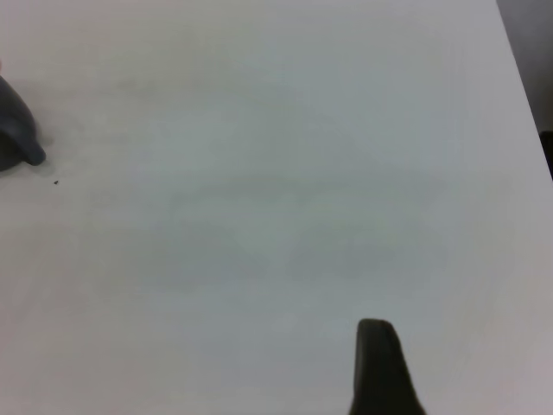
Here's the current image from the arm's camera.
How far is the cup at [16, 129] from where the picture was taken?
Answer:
~0.515 meters.
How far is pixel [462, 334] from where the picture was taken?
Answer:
~0.471 meters.
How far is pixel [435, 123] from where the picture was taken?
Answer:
~0.586 meters.
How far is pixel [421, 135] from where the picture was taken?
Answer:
~0.578 meters.
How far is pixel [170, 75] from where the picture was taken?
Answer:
~0.625 meters.
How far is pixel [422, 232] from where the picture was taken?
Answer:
~0.521 meters.
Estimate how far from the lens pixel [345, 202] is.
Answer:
~0.538 meters.
